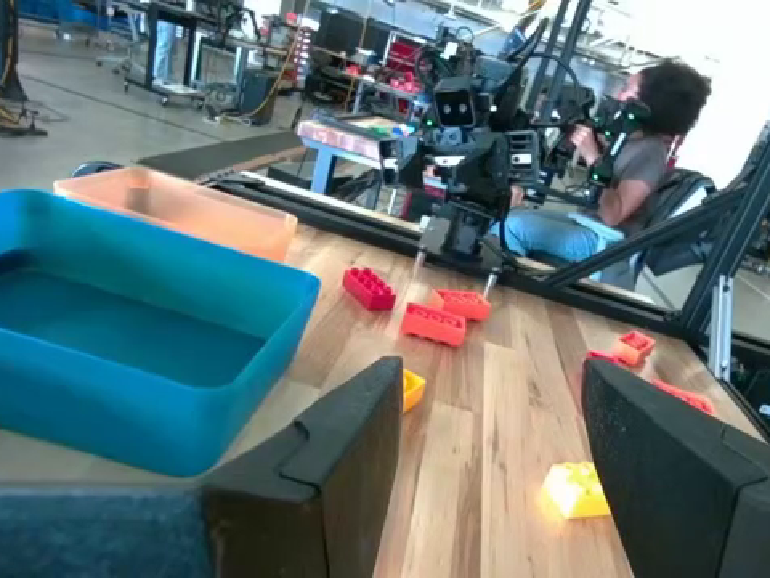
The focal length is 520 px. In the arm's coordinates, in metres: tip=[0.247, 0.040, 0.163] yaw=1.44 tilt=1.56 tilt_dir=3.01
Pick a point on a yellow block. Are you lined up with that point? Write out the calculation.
Yellow block: at (573, 488)
Where the gripper would land if it went straight down: below the picture
Error right in the picture ≈ 0.121 m
Error up in the picture ≈ 0.190 m
Picture right, in the arm's axes = (cos(yaw), sin(yaw)) = (cos(1.44), sin(1.44)) = (0.130, 0.991)
Picture up, in the arm's axes = (-sin(yaw), cos(yaw)) = (-0.991, 0.130)
Move = error right × picture right + error up × picture up = 0.121 × (0.130, 0.991) + 0.190 × (-0.991, 0.130) = (-0.173, 0.145) m
Target = tip + move = (0.247, 0.040) + (-0.173, 0.145) = (0.074, 0.185) m
Length of the move = √((-0.173)² + 0.145²) = 0.226 m
Lined up (within 0.02 m)? 0.226 ≥ 0.02, so no
